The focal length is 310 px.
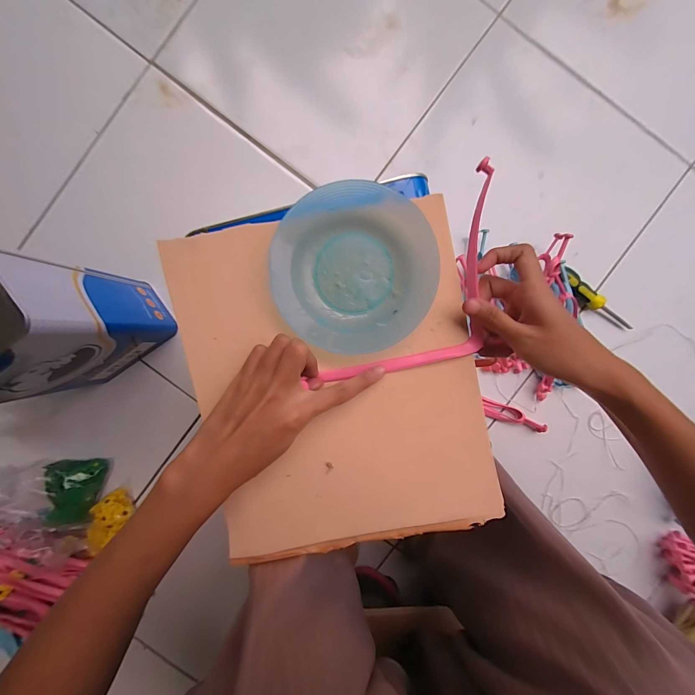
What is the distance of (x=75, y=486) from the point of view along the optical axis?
463mm

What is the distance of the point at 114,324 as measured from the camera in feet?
1.35

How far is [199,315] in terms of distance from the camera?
0.26 metres

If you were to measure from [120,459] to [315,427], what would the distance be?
1.469ft

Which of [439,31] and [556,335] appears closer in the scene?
[556,335]

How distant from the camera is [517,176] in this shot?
18.96 inches

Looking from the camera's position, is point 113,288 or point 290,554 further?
point 113,288

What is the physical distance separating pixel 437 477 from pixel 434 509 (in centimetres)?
2.7

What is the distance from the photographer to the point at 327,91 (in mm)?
489

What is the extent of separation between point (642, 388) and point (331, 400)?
0.22 m

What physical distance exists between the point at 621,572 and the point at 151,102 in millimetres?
1069

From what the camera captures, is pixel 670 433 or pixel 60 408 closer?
pixel 670 433

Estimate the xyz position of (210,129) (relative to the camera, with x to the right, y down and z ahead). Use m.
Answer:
(-0.218, -0.347, 0.488)

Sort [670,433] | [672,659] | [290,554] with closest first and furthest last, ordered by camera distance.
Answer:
[672,659], [670,433], [290,554]

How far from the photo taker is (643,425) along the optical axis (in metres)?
0.22

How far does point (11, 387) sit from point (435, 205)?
473mm

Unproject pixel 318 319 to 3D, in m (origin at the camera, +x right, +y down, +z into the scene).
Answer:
(-0.024, -0.023, 0.250)

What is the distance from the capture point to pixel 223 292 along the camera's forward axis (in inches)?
10.43

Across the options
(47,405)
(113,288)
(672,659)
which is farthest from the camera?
(47,405)

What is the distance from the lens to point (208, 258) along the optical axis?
0.26 m

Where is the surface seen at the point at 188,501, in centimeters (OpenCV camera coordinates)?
(-10.9, 10.6, 21.1)

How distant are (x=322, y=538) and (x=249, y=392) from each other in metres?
0.14

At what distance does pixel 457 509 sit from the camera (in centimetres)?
25.9
